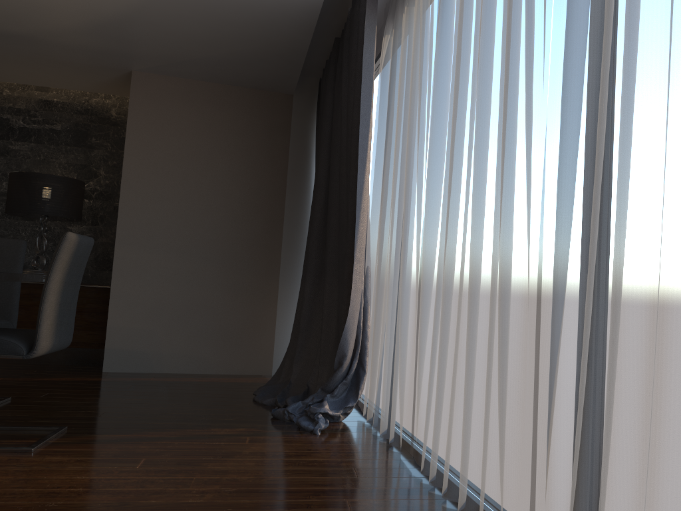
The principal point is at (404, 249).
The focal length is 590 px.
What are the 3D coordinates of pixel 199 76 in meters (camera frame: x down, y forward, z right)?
(-1.46, 4.96, -1.74)

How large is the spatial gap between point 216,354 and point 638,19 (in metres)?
4.44

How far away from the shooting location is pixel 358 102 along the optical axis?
3.53 m

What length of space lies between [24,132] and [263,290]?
9.38ft

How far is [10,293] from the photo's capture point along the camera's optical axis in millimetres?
3502

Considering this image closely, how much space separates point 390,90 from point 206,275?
8.17ft

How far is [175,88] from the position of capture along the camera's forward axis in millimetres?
4992

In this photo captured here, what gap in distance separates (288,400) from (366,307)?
0.76m

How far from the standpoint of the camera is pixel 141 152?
4893 millimetres

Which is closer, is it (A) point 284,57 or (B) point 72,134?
(A) point 284,57

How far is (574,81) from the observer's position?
5.11 ft

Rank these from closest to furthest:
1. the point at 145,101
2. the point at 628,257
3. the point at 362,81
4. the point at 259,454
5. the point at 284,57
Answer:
the point at 628,257, the point at 259,454, the point at 362,81, the point at 284,57, the point at 145,101

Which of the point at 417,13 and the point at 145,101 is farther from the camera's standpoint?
the point at 145,101

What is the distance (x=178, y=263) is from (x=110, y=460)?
265cm

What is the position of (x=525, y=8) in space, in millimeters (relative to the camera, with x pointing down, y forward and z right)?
(-780, 1892, 392)

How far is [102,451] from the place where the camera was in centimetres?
260

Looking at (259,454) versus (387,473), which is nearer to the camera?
(387,473)

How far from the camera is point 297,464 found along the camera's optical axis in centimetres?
258

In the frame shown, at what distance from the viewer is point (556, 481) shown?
1538 mm

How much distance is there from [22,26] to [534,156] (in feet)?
13.5

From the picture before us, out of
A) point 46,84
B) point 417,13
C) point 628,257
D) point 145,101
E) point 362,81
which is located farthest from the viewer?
point 46,84

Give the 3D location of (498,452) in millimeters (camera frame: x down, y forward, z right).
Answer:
(664, 1914, 306)

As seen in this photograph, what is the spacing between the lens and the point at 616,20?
1.48 meters
